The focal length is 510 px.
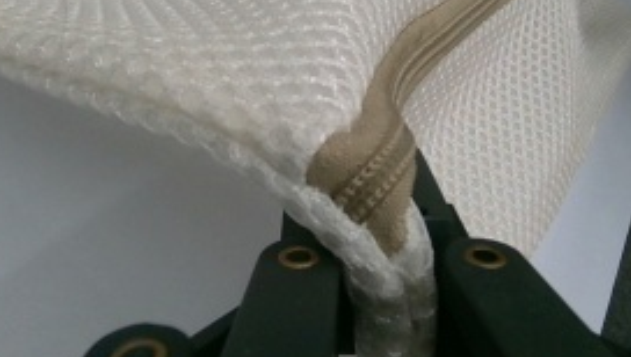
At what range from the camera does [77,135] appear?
0.12 m

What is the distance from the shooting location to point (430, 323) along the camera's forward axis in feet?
0.24

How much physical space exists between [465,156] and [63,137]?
4.09 inches

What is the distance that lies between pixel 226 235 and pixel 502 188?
7.6cm

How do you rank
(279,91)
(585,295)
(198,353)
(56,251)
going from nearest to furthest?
1. (198,353)
2. (279,91)
3. (56,251)
4. (585,295)

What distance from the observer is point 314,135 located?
76mm

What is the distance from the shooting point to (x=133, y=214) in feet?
0.39

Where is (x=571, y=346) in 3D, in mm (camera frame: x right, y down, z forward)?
(26, 17, 53)

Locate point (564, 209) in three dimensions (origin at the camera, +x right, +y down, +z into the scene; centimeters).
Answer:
(8.8, 1.1, 17.9)

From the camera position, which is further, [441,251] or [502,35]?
[502,35]

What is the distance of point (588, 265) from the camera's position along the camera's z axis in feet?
0.55

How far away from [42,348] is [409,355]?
2.82 inches

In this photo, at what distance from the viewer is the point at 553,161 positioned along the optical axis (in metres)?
0.16

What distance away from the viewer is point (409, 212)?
0.257 feet

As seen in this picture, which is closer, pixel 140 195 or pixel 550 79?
pixel 140 195

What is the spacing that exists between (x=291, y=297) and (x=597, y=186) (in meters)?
0.17

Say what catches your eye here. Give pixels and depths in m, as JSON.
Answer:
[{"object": "zipper tape", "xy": [374, 177], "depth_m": 0.076}]

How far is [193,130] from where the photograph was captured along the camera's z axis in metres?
0.08
